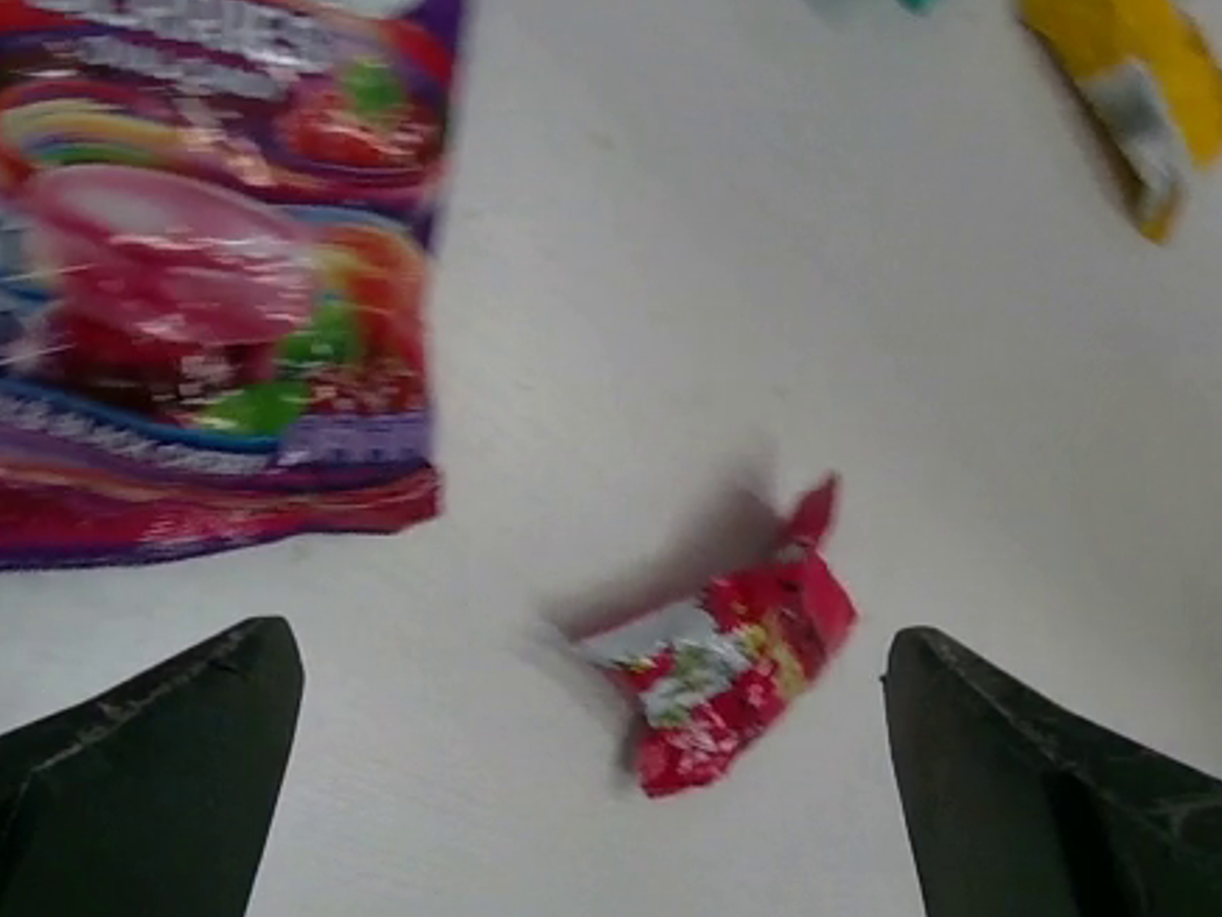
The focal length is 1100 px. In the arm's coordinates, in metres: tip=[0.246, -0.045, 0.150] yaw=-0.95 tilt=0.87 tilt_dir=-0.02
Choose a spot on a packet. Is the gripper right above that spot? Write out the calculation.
Packet: at (138, 107)
Going straight down, the gripper lands at: (306, 506)
Error right in the picture ≈ -0.030 m
Error up in the picture ≈ 0.080 m
Picture right, in the arm's axes = (cos(yaw), sin(yaw)) = (cos(-0.95), sin(-0.95)) = (0.582, -0.813)
Picture up, in the arm's axes = (-sin(yaw), cos(yaw)) = (0.813, 0.582)
Move = error right · picture right + error up · picture up = -0.030 · (0.582, -0.813) + 0.080 · (0.813, 0.582) = (0.048, 0.071) m
Goal = tip + move = (0.246, -0.045) + (0.048, 0.071) = (0.294, 0.026) m
Length of the move = √(0.048² + 0.071²) = 0.086 m
Lined up (within 0.02 m)? 0.086 ≥ 0.02, so no
